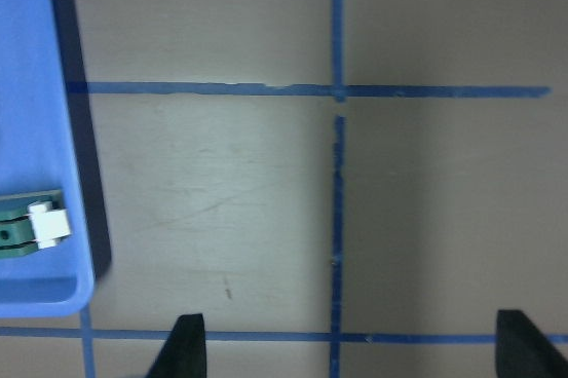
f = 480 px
whats the distance gripper tips -> the blue tray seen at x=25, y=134
Use inches.
14.7in

